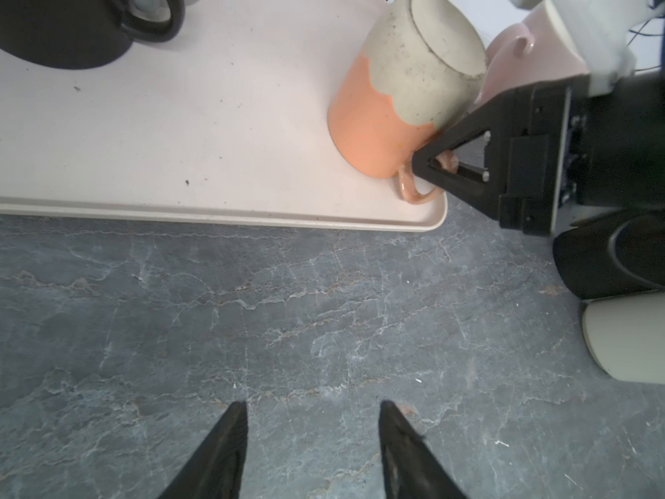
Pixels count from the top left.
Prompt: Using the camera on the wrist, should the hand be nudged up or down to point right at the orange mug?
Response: Up, in the camera frame.

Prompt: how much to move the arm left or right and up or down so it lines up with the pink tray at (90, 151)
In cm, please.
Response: Move the gripper 13 centimeters to the left and 6 centimeters up.

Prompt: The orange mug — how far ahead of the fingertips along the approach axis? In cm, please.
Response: 15 centimeters along the approach axis.

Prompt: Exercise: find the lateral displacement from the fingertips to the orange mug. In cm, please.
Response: That's 6 centimeters to the right.

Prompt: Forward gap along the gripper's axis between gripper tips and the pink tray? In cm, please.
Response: 11 centimeters from the fingertips.

